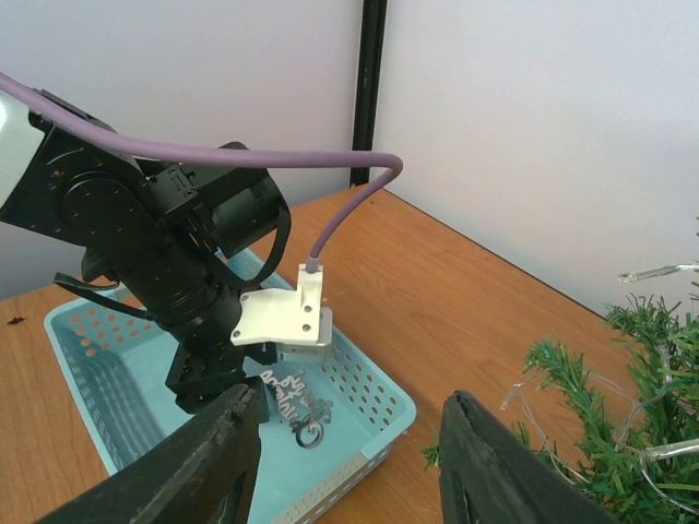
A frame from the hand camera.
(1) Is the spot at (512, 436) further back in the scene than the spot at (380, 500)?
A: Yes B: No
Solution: B
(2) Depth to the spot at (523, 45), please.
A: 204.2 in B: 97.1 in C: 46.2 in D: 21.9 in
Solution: D
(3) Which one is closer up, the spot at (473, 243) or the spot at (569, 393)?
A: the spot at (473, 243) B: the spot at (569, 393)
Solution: B
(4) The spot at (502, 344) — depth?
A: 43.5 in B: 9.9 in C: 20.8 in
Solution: C
